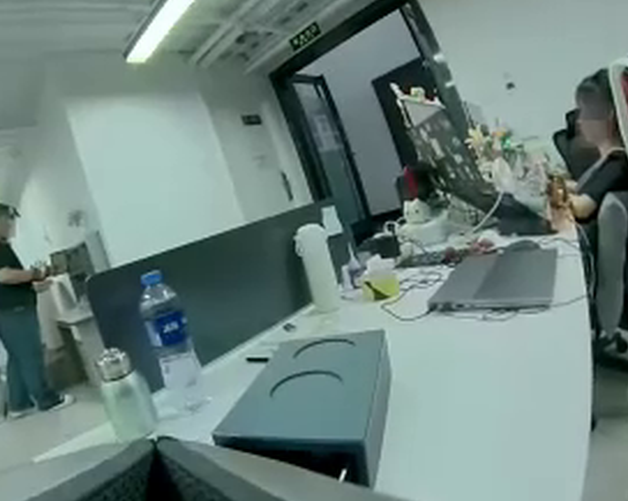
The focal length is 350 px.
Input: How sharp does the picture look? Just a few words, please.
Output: Soft and slightly blurry
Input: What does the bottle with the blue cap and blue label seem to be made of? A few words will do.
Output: Clear plastic
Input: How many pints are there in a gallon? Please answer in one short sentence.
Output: There are eight pints in a gallon.
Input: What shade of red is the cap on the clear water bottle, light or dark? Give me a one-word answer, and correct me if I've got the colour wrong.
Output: Blue
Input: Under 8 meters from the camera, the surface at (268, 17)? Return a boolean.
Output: true
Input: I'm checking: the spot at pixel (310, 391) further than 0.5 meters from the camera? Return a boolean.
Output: false
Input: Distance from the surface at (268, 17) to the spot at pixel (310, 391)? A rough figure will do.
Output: 3.7 meters
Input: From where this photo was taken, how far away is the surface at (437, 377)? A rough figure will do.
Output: 0.5 meters
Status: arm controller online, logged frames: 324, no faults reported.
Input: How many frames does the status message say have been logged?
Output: The status message says 324 frames have been logged.
